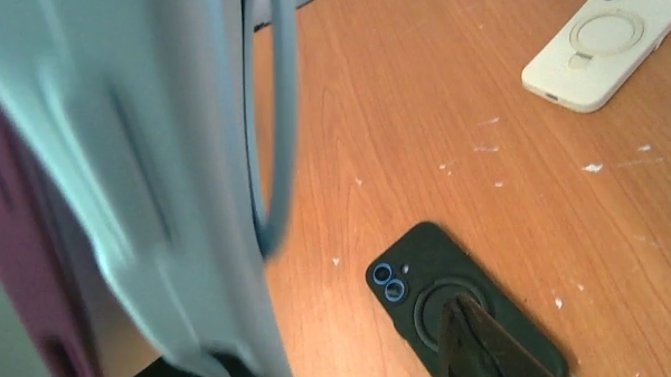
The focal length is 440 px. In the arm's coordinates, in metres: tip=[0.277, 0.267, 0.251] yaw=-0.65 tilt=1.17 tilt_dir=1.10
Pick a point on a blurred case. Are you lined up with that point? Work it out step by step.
Blurred case: pixel (138, 173)
Spot straight below the gripper: (356, 308)
Error right in the image ≈ 0.002 m
Error up in the image ≈ -0.006 m, ignoring height (the point only appears above the landing spot because of the viewpoint)
Image right, in the arm's axes = (cos(yaw), sin(yaw)) = (cos(-0.65), sin(-0.65)) = (0.796, -0.605)
Image up, in the arm's axes = (-sin(yaw), cos(yaw)) = (0.605, 0.796)
Move = error right × image right + error up × image up = 0.002 × (0.796, -0.605) + (-0.006) × (0.605, 0.796) = (-0.002, -0.006) m
Target = tip + move = (0.277, 0.267) + (-0.002, -0.006) = (0.275, 0.261) m
Length of the move = √((-0.002)² + (-0.006)²) = 0.006 m
Lined up (within 0.02 m)? 0.006 < 0.02, so yes
